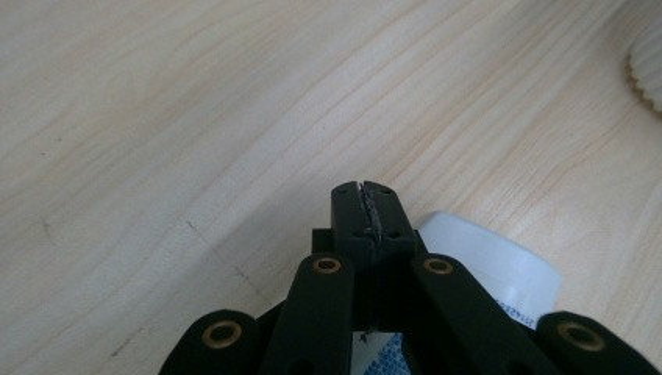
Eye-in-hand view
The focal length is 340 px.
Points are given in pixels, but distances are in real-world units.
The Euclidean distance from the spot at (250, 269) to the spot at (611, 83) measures 19 centimeters.
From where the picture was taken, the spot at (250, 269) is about 13 centimeters away.
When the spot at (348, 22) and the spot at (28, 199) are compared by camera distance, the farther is the spot at (348, 22).
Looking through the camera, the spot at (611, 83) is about 16 centimeters away.
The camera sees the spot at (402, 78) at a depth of 15 centimeters.
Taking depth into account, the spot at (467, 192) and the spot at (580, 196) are 5 centimeters apart.
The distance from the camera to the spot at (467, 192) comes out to 14 centimeters.
